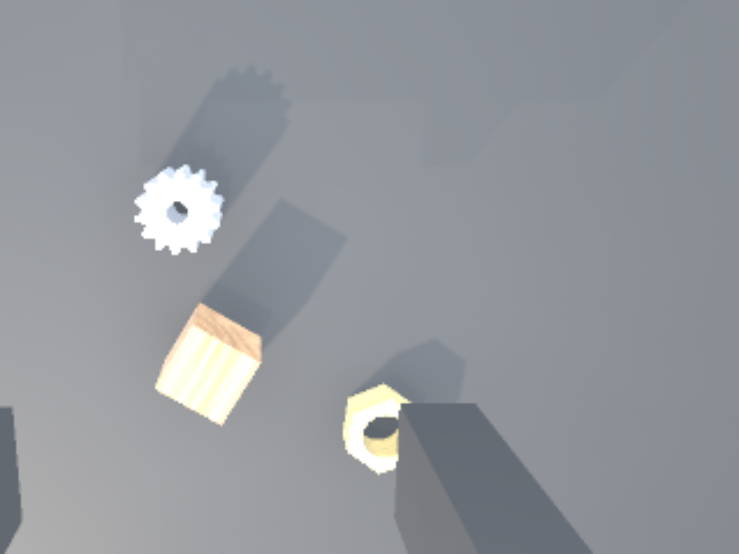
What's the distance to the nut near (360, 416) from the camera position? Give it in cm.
approx. 24.0 centimetres

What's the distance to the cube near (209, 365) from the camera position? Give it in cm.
approx. 21.3 centimetres

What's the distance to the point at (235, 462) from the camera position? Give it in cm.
approx. 25.1 centimetres

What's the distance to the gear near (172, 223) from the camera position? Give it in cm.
approx. 20.4 centimetres

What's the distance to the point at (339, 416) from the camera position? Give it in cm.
approx. 25.3 centimetres

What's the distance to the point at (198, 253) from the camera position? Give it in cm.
approx. 22.9 centimetres

